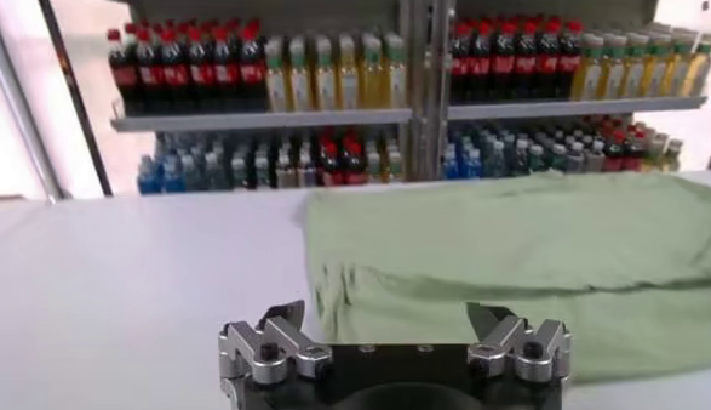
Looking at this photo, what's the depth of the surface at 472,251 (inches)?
16.5in
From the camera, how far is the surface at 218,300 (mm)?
361mm
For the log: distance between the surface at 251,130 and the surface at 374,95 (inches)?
19.6in
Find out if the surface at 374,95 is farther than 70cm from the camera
yes
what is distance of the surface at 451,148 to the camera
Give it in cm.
136.0cm
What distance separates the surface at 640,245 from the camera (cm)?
42.2cm
